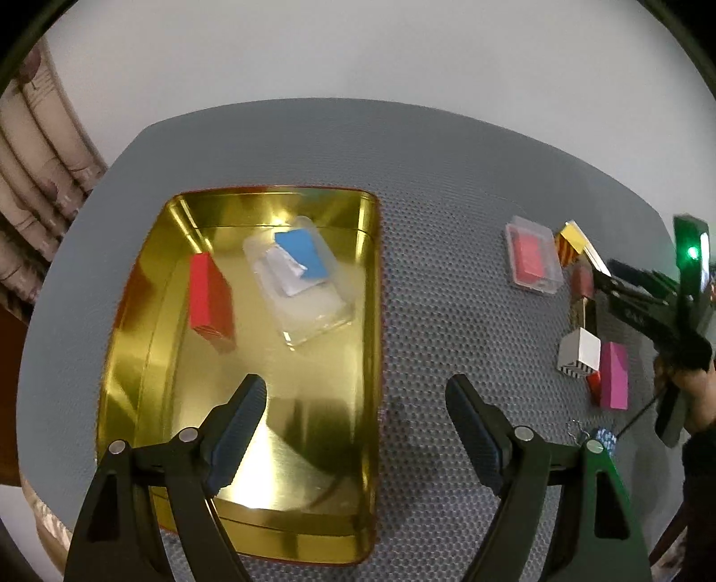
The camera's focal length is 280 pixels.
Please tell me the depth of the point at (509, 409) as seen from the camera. 18.9 cm
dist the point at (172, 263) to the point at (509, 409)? 32.0 cm
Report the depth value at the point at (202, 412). 18.1 cm
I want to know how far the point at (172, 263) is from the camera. 21.4 cm
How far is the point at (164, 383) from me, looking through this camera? 18.1 cm
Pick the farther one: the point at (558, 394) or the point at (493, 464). the point at (558, 394)
